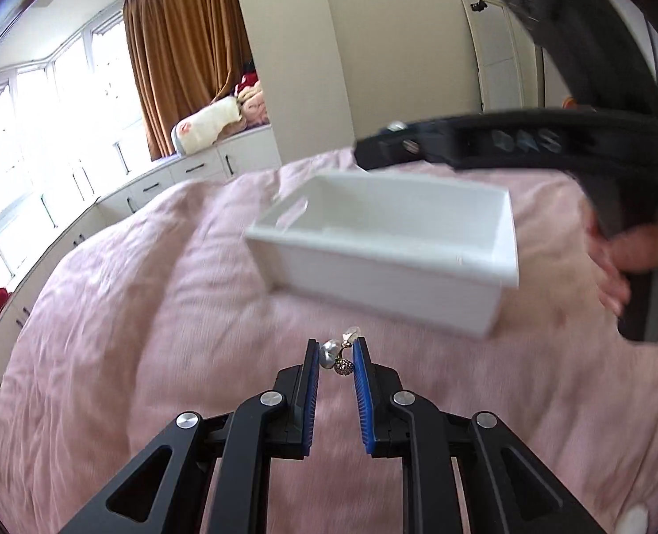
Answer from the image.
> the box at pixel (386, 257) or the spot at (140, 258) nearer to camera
the box at pixel (386, 257)
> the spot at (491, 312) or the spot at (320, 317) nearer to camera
the spot at (491, 312)
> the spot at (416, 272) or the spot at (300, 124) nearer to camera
the spot at (416, 272)
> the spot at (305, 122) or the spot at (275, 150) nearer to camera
the spot at (305, 122)
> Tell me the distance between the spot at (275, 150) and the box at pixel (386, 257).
149 cm
